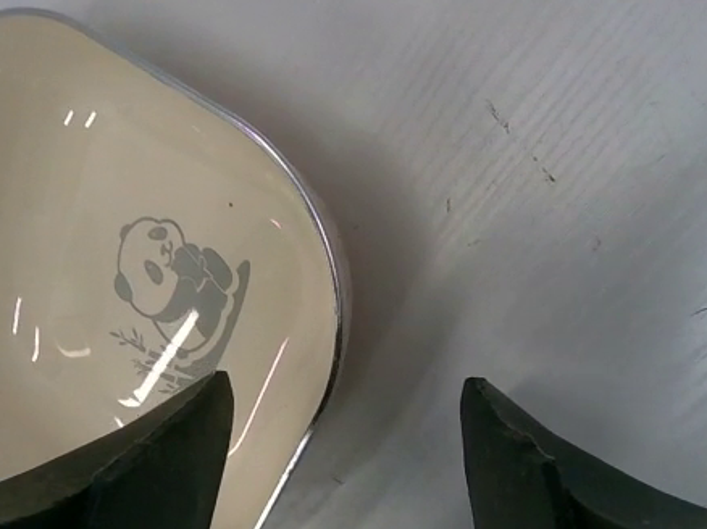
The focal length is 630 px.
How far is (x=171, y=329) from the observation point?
0.650ft

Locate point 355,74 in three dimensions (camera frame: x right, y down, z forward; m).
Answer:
(0.001, -0.048, 0.166)

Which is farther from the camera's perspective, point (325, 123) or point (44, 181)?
point (44, 181)

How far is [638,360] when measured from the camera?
146mm

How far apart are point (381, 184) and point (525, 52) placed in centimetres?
4.7

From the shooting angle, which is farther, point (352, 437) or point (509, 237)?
point (352, 437)

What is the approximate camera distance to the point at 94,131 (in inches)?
7.84

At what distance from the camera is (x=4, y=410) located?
20.9 cm

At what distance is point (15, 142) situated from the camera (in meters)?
0.19

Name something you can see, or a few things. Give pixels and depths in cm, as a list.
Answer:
- cream squarish plate (97, 281): 20.6 cm

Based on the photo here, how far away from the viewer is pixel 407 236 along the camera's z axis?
0.545 ft

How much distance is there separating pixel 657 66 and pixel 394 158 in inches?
2.49

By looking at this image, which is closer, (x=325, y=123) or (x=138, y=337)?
(x=325, y=123)

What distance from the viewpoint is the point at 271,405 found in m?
0.18

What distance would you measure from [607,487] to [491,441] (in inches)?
1.20

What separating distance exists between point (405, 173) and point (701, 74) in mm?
69

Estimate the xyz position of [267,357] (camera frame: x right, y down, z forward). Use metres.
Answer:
(-0.025, 0.027, 0.182)

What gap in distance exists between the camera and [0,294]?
8.17 inches
